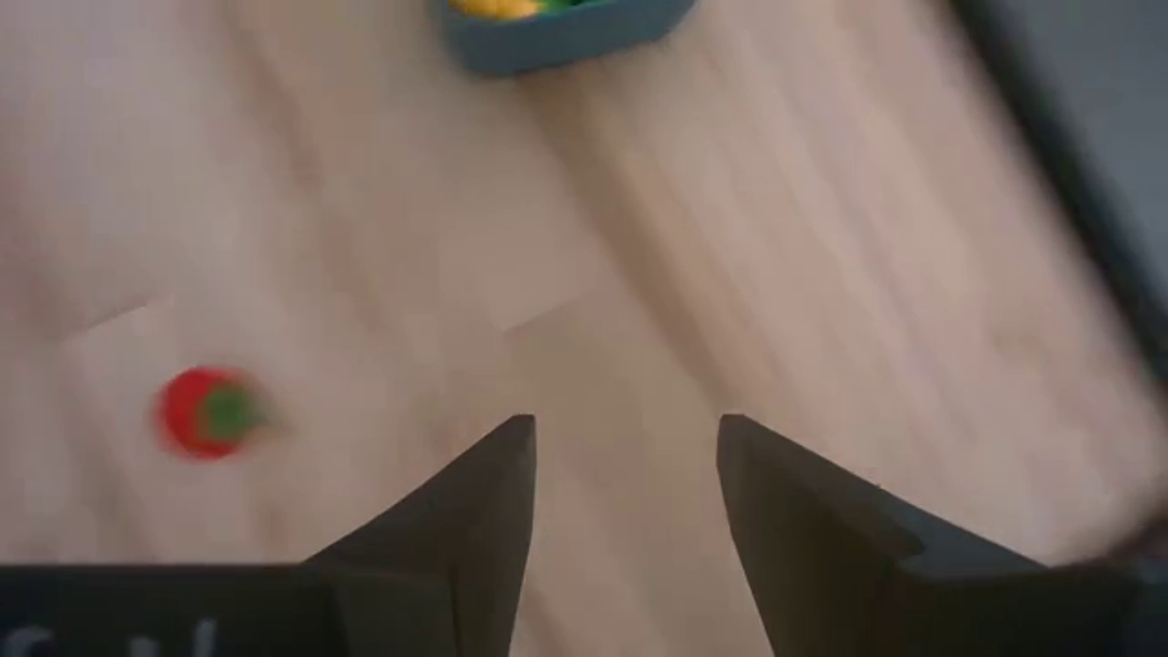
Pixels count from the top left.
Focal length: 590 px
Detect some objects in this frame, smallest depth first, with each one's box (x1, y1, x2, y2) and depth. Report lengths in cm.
- red tomato: [157, 367, 246, 460], 23.4 cm
- blue-gray container: [429, 0, 695, 77], 28.8 cm

